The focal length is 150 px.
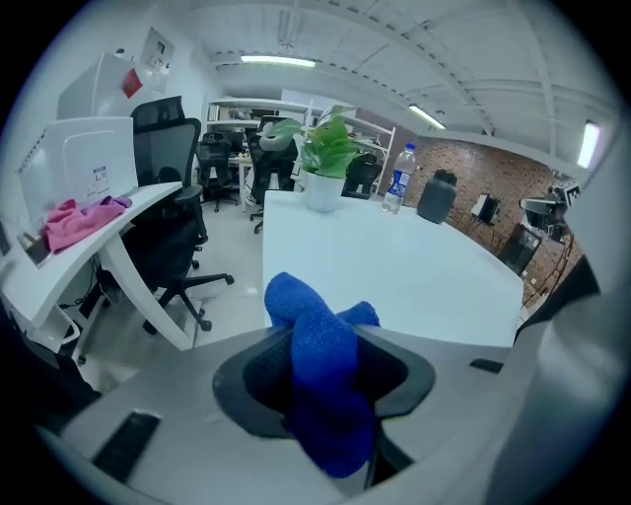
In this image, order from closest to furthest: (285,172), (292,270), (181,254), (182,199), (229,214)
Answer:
(292,270) < (182,199) < (181,254) < (285,172) < (229,214)

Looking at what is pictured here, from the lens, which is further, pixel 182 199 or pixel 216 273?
pixel 216 273

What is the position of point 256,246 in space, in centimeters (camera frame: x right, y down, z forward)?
(-66.7, -3.6, 154.5)

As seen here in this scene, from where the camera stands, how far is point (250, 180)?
1433 mm

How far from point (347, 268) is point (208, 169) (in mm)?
2574

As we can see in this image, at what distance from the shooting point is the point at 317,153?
1.054ft

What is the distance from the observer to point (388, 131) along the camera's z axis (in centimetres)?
282.7

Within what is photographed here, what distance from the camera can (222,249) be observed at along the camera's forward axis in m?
1.404

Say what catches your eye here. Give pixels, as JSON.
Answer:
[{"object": "cloth", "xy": [325, 376]}]

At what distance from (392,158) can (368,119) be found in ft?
5.888

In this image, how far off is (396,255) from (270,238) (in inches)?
8.94

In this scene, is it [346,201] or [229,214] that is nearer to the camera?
[346,201]

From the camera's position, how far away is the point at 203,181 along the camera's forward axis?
1846 millimetres

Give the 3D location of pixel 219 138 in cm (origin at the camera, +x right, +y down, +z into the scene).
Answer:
(-139.7, -156.9, 157.7)

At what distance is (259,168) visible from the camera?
135.5 cm

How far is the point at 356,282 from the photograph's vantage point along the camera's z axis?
0.185 metres

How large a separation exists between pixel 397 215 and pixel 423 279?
1.177 feet

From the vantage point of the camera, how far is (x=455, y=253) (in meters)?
0.328
